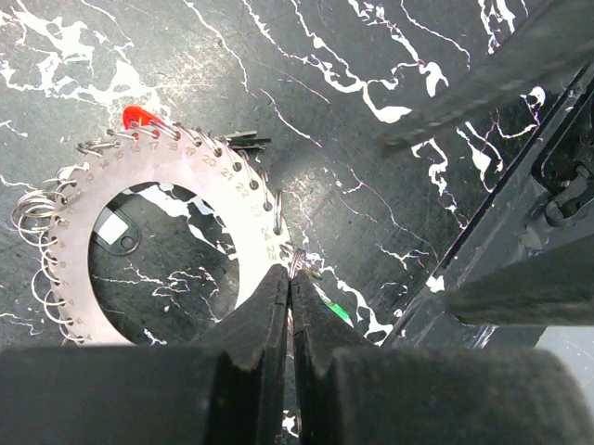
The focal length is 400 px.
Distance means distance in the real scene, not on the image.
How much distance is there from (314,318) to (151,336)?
0.581 ft

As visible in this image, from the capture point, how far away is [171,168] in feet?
0.600

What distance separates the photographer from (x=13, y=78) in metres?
0.208

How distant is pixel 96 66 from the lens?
0.725ft

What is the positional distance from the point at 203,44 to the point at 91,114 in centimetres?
7.7

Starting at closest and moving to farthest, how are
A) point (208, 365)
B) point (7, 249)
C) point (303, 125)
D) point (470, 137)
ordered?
point (208, 365) < point (7, 249) < point (303, 125) < point (470, 137)

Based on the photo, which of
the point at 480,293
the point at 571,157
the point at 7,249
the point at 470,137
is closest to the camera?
the point at 480,293

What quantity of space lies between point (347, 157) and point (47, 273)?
194 mm

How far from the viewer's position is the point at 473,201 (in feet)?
1.028

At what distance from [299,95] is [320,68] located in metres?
0.024

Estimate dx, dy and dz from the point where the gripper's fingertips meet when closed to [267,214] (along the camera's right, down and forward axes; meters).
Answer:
(-0.009, -0.022, 0.022)

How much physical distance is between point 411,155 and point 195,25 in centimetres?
16.8

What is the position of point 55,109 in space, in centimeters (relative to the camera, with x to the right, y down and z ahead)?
(-13.1, -6.1, 21.5)

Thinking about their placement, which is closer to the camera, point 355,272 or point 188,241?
point 188,241

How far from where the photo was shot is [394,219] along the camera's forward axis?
29.0 centimetres

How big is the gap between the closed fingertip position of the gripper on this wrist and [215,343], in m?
0.073

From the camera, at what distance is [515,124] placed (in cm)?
32.4

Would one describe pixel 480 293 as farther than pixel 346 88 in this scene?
No

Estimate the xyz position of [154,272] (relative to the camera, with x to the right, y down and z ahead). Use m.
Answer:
(-0.084, 0.029, 0.237)

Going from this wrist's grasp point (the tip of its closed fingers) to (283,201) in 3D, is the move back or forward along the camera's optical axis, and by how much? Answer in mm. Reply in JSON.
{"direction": "forward", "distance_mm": 112}

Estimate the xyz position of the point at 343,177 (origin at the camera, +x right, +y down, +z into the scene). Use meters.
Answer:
(0.032, -0.031, 0.275)

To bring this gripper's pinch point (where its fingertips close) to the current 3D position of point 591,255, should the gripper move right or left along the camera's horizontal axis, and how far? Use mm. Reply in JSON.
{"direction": "right", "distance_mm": 63}

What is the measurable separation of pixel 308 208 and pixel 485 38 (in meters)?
0.196

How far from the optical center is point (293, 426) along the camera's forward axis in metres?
0.271

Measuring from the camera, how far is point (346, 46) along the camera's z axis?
27.0 cm

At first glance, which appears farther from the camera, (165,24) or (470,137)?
(470,137)

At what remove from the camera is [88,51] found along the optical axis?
0.219 meters
